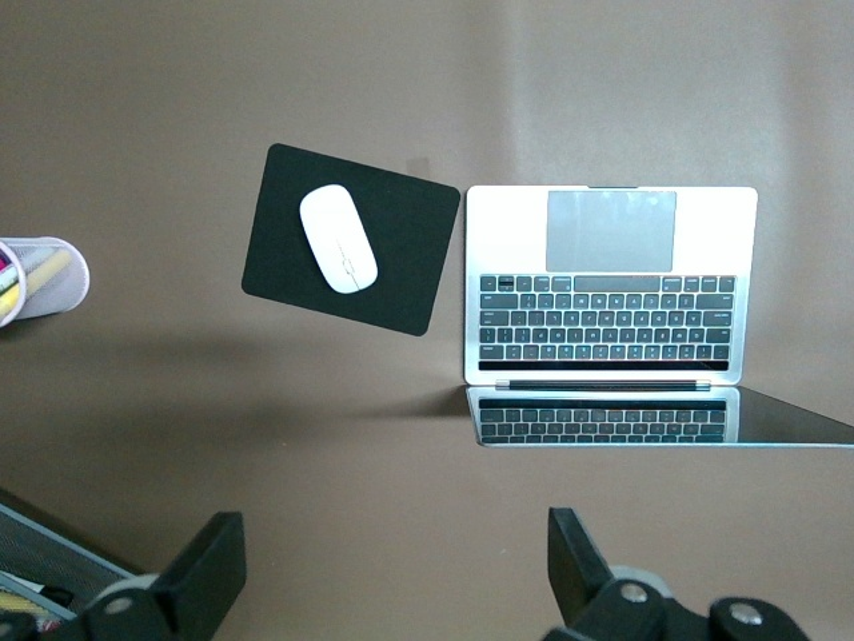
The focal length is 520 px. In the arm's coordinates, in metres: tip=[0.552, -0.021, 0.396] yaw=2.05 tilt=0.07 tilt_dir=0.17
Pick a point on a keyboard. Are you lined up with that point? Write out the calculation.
Keyboard: pixel (541, 321)
Going straight down, the gripper lands at: (429, 326)
Offset right in the picture ~ 0.120 m
Offset up in the picture ~ 0.005 m
Picture right, in the arm's axes = (cos(yaw), sin(yaw)) = (cos(2.05), sin(2.05)) = (-0.461, 0.887)
Picture up, in the arm's axes = (-sin(yaw), cos(yaw)) = (-0.887, -0.461)
Move = offset right * picture right + offset up * picture up = 0.120 * (-0.461, 0.887) + 0.005 * (-0.887, -0.461) = (-0.060, 0.104) m
Goal = tip + move = (0.552, -0.021) + (-0.060, 0.104) = (0.492, 0.083) m
Length of the move = sqrt((-0.060)**2 + 0.104**2) = 0.120 m
Lined up (within 0.02 m)? 0.120 >= 0.02, so no
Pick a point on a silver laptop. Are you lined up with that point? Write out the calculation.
Silver laptop: pixel (606, 294)
Going straight down, the gripper lands at: (429, 326)
Offset right in the picture ~ 0.189 m
Offset up in the picture ~ 0.032 m
Picture right, in the arm's axes = (cos(yaw), sin(yaw)) = (cos(2.05), sin(2.05)) = (-0.461, 0.887)
Picture up, in the arm's axes = (-sin(yaw), cos(yaw)) = (-0.887, -0.461)
Move = offset right * picture right + offset up * picture up = 0.189 * (-0.461, 0.887) + 0.032 * (-0.887, -0.461) = (-0.116, 0.153) m
Goal = tip + move = (0.552, -0.021) + (-0.116, 0.153) = (0.436, 0.132) m
Length of the move = sqrt((-0.116)**2 + 0.153**2) = 0.192 m
Lined up (within 0.02 m)? 0.192 >= 0.02, so no
